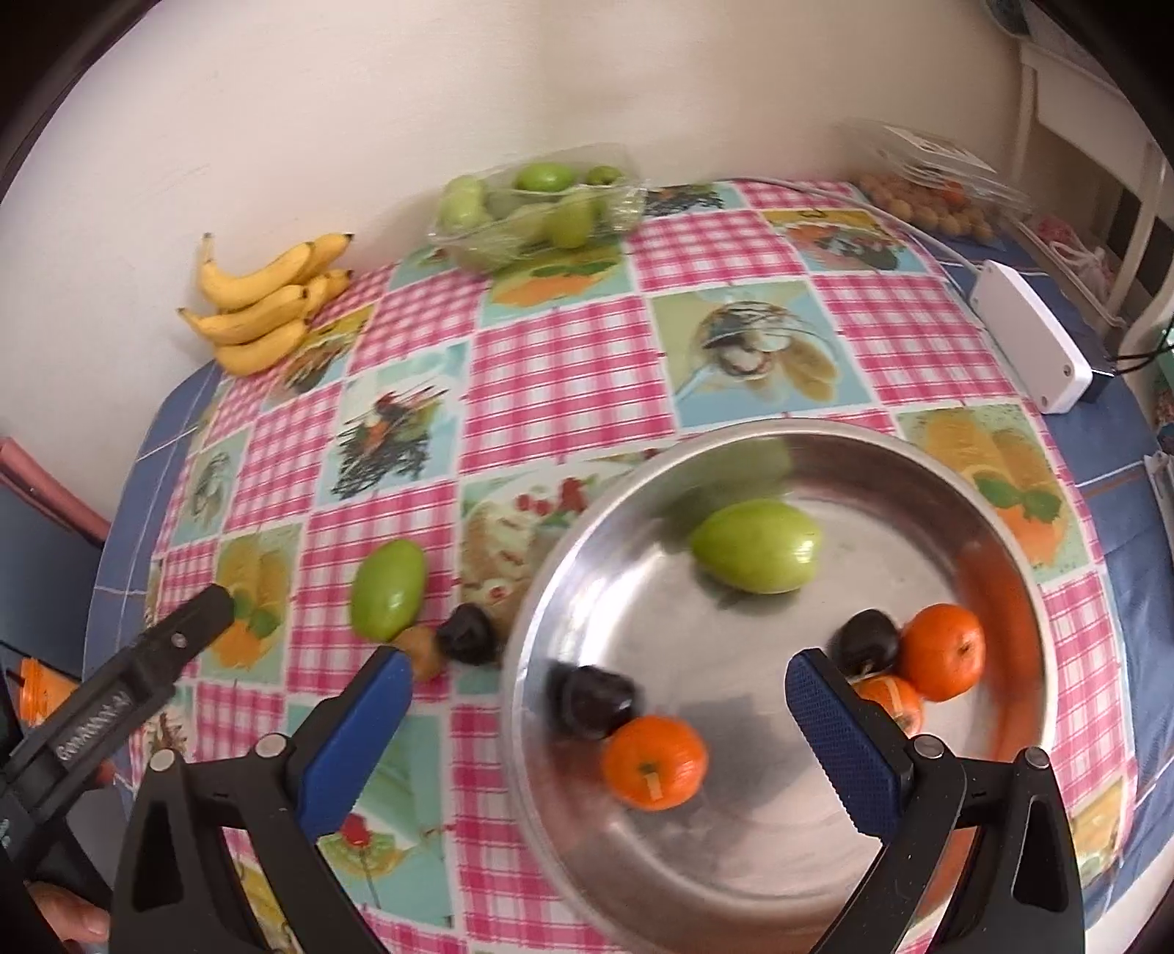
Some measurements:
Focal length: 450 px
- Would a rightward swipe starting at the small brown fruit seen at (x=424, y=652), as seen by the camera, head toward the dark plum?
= yes
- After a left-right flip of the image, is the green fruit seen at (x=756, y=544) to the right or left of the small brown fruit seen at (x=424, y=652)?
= left
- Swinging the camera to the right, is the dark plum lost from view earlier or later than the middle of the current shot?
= later
